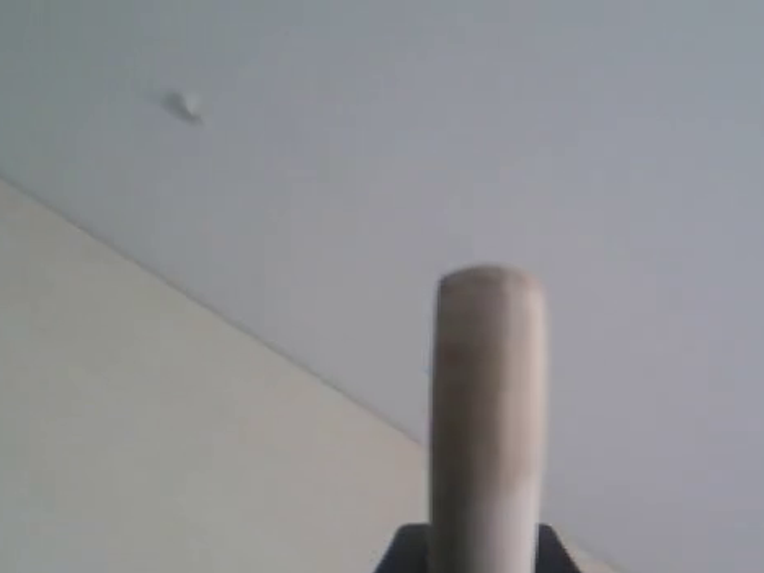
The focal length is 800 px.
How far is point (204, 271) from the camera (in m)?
0.572
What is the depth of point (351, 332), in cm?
57.5
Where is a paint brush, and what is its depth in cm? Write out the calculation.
Location: (488, 410)
Endpoints: (430, 524), (538, 525)
Size in pixels = sqrt((538 - 430)^2 + (525 - 524)^2) = 108 px
Physical size: about 1.1 cm
Distance = focal length * physical size / size in pixels = 800 * 1.1 / 108 = 8.1 cm
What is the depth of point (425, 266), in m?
0.540
